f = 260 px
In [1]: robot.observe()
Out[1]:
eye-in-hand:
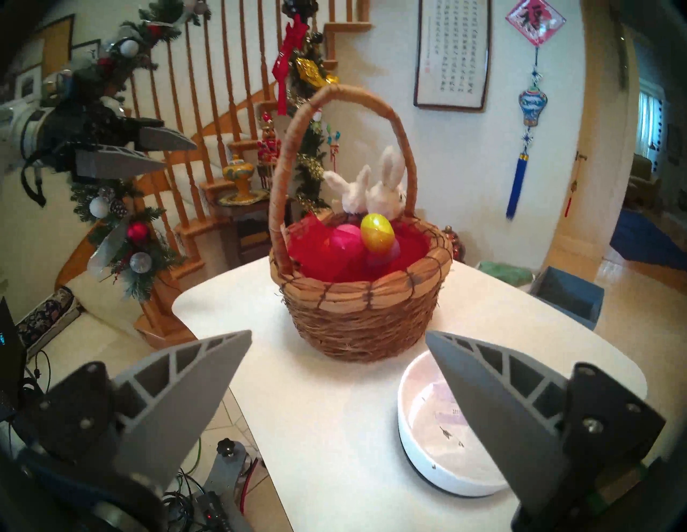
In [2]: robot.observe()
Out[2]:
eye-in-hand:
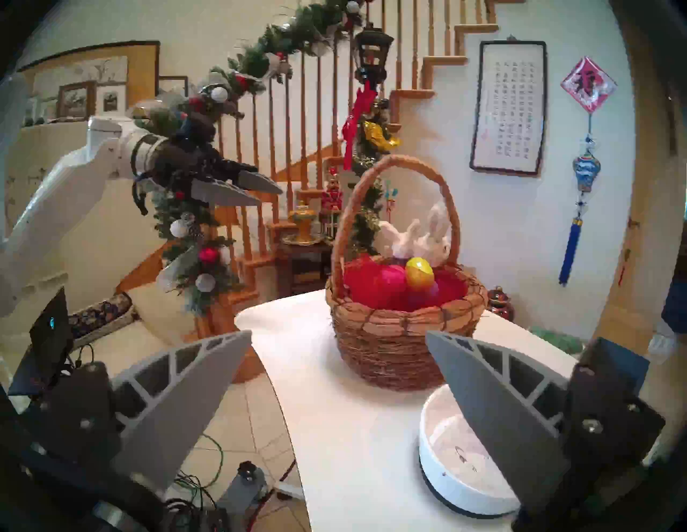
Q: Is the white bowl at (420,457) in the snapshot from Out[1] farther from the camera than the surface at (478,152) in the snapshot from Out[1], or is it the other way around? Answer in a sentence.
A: The surface at (478,152) in the snapshot from Out[1] is farther.
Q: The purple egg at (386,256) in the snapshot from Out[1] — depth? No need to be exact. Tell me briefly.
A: Its depth is about 11 inches.
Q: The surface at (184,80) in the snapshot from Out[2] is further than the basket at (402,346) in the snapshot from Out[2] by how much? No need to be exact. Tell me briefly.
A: Looks like 65 inches.
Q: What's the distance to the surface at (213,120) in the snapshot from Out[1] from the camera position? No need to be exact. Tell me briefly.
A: Close to 49 inches.
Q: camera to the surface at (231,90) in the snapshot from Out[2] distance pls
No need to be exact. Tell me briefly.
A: It's roughly 42 inches from the lens.
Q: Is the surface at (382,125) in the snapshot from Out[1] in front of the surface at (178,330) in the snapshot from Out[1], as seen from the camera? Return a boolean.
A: false
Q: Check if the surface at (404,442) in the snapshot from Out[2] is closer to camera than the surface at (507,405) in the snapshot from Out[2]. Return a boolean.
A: false
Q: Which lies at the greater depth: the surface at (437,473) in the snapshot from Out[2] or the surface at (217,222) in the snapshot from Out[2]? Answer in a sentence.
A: The surface at (217,222) in the snapshot from Out[2] is the farther one.
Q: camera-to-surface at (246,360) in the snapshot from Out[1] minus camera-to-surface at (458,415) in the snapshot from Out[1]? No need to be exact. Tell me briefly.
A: About 3 inches further away.
